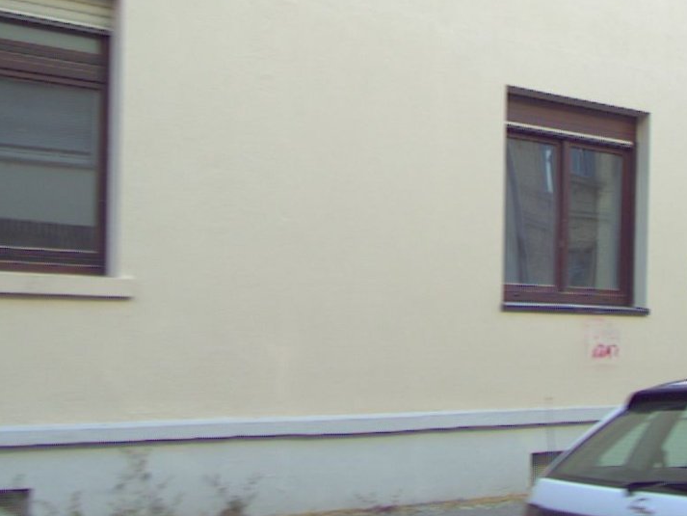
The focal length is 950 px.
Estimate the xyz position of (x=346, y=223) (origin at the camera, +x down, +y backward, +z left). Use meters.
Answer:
(-0.23, -6.74, -0.01)

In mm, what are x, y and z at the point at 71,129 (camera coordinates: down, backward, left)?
(-1241, -9555, 2758)

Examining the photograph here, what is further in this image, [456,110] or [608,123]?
[608,123]

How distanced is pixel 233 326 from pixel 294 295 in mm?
507

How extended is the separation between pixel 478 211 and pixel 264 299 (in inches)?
77.0

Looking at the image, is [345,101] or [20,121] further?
[20,121]

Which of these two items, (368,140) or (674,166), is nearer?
(368,140)

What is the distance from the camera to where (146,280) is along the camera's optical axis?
19.4 feet

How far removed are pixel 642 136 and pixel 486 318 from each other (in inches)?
93.0

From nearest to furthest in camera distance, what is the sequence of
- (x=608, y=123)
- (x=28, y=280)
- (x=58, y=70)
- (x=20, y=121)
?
(x=28, y=280) < (x=58, y=70) < (x=608, y=123) < (x=20, y=121)

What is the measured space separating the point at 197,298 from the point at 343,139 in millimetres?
1555

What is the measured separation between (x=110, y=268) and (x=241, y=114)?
4.39 feet

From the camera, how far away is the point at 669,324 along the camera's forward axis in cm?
860

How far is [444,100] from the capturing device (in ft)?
23.7

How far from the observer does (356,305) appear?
677 centimetres

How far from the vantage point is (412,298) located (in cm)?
703

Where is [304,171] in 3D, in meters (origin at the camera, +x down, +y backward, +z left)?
(-0.57, -6.59, 0.27)

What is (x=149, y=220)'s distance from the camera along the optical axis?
5922 mm

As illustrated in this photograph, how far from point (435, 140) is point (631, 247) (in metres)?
2.36

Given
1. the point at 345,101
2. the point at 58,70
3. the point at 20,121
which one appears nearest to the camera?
the point at 58,70

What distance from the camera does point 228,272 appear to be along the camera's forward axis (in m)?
6.24

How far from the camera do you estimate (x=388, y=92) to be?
6988 millimetres

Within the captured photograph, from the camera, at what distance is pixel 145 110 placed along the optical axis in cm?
598
